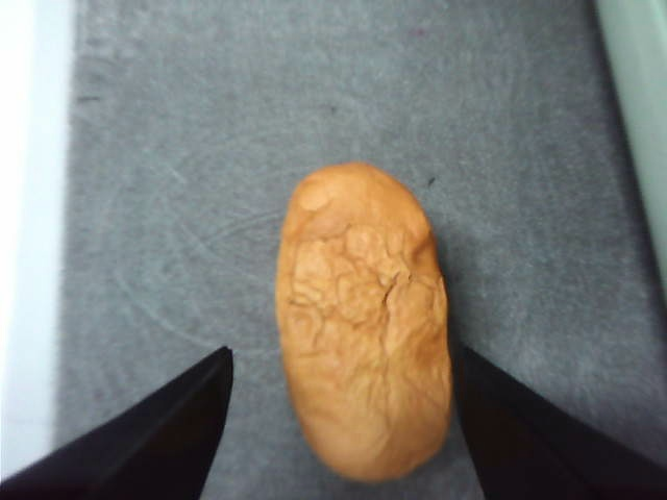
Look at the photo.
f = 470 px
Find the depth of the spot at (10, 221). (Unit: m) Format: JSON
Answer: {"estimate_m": 0.180}
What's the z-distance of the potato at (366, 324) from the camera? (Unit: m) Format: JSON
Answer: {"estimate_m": 0.122}
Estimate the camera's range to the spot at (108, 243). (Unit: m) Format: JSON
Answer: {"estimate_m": 0.178}
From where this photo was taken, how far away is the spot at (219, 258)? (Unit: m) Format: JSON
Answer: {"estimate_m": 0.177}
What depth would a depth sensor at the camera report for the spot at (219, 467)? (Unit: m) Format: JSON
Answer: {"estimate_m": 0.160}
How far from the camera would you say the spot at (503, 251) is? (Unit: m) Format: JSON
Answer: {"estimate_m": 0.179}
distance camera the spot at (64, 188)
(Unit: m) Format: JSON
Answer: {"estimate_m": 0.183}
